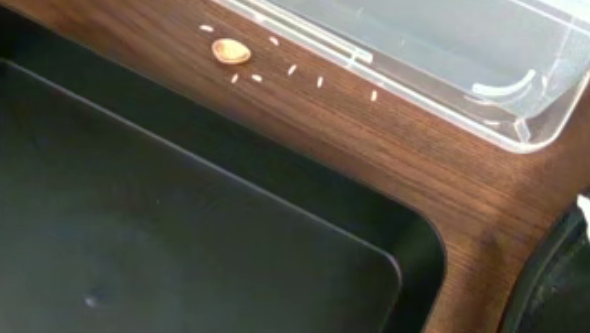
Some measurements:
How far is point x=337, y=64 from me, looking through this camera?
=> 13.1 inches.
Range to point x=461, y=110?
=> 12.7 inches.
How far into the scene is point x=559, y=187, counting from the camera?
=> 12.3 inches.
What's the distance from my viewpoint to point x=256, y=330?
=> 10.6 inches.
